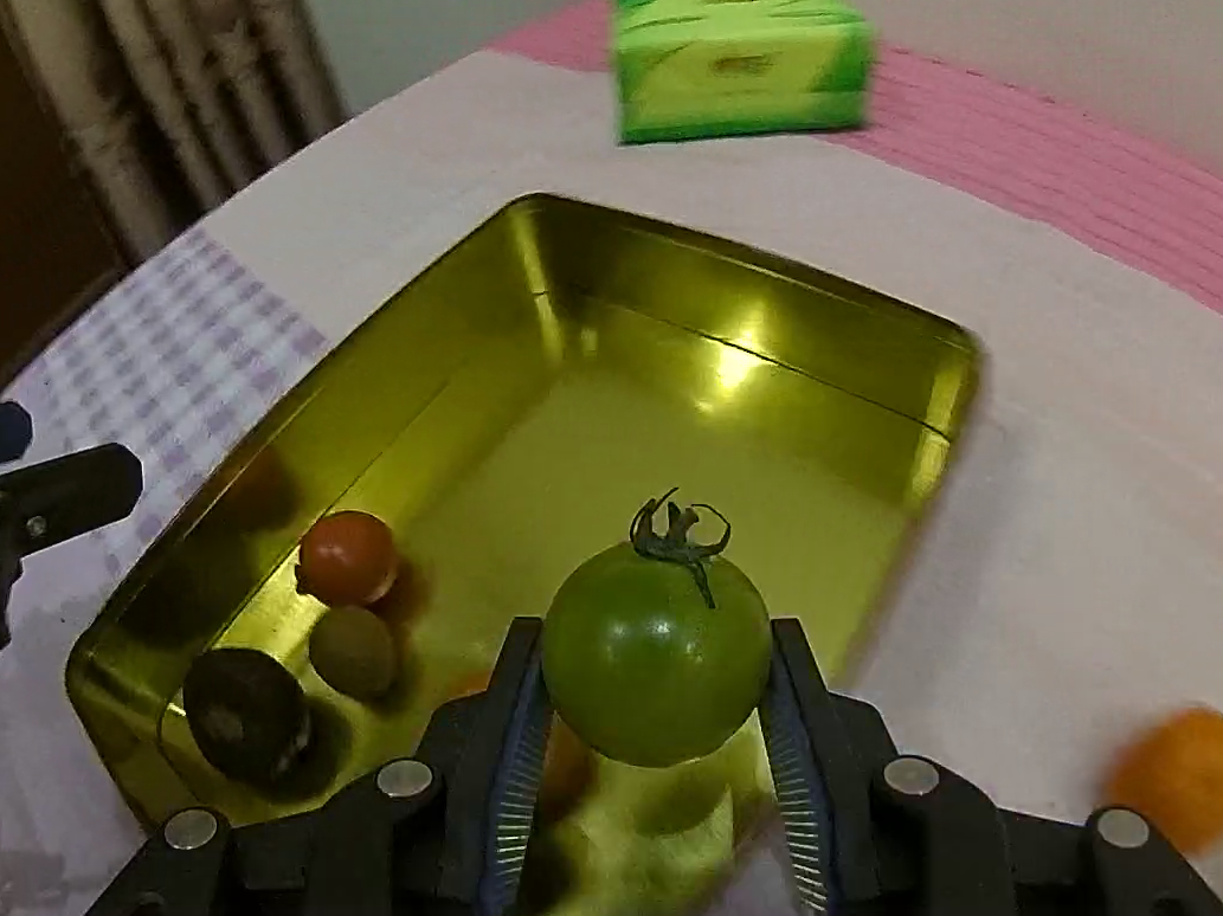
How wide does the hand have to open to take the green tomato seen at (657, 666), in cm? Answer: 3.6 cm
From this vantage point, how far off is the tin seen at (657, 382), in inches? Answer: 10.0 in
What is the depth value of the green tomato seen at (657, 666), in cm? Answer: 9.9 cm
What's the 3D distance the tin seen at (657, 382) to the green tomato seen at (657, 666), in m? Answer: 0.163 m
